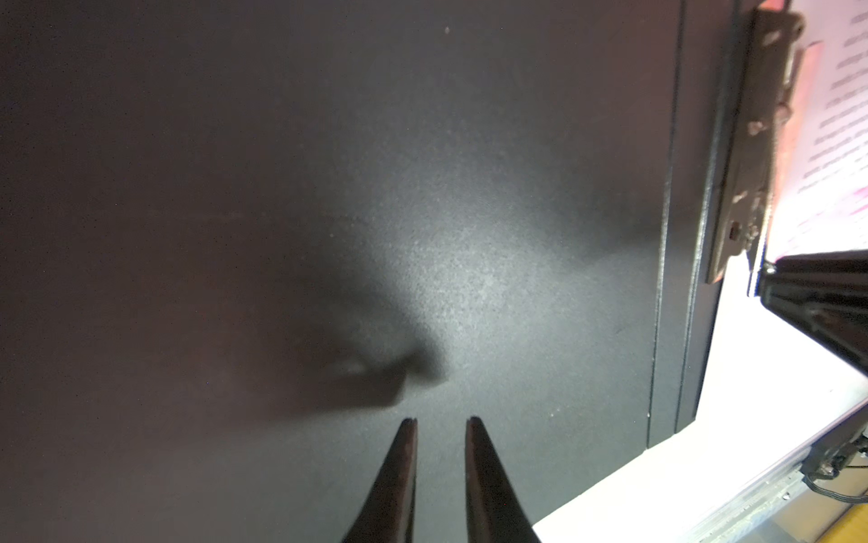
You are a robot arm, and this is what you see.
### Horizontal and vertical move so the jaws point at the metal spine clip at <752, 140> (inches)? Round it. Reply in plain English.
Adjust 5 inches right and 3 inches up.

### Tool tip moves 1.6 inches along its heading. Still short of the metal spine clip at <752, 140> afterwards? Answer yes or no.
Yes.

